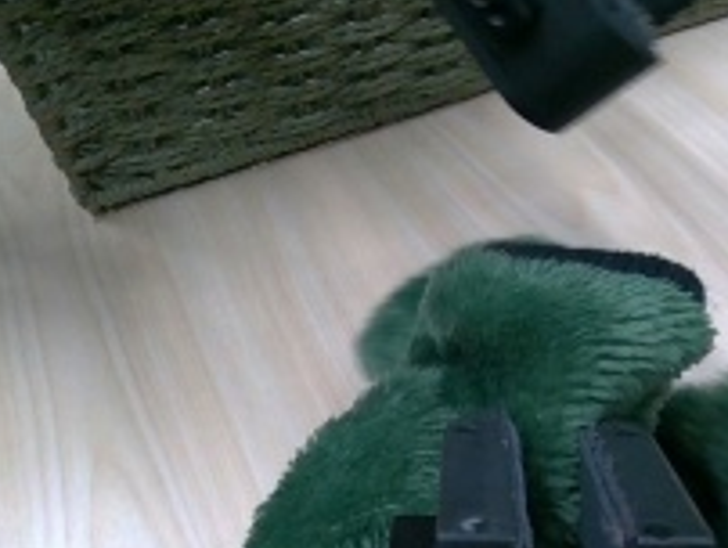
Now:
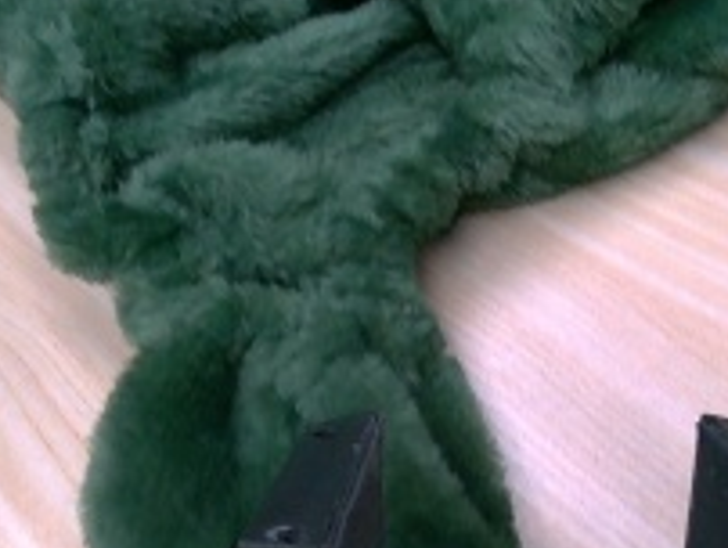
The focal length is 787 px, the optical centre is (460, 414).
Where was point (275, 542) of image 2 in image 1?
on the gripper
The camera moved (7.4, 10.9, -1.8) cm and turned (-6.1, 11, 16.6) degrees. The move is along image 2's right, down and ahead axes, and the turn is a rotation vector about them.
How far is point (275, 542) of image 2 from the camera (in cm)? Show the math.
Match in image 1: it moves with the camera, so can't triangulate
Estimated depth ≈ 6.9 cm
